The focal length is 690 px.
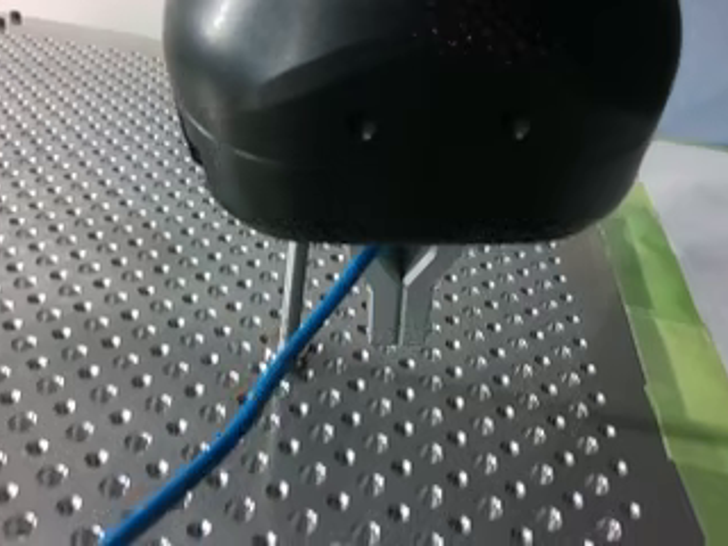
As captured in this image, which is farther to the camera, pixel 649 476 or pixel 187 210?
pixel 187 210

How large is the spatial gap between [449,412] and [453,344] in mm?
48

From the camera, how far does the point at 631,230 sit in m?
0.45

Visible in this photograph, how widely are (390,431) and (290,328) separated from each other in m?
0.06

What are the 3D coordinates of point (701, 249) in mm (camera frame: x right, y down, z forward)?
(213, -15, 445)

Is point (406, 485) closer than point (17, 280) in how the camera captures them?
Yes

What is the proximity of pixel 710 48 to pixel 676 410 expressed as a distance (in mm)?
636

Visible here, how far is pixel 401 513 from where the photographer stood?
222 mm

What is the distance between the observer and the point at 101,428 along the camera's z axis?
9.22 inches

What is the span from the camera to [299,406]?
0.854 feet

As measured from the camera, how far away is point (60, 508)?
20.4 cm

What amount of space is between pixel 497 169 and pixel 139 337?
0.761ft

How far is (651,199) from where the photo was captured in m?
0.51

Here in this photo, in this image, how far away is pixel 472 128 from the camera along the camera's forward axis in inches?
3.12

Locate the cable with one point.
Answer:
(246, 410)

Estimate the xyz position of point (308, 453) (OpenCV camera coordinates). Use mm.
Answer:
(-19, 63, 238)

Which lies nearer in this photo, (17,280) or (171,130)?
(17,280)

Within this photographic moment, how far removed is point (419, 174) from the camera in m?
0.08
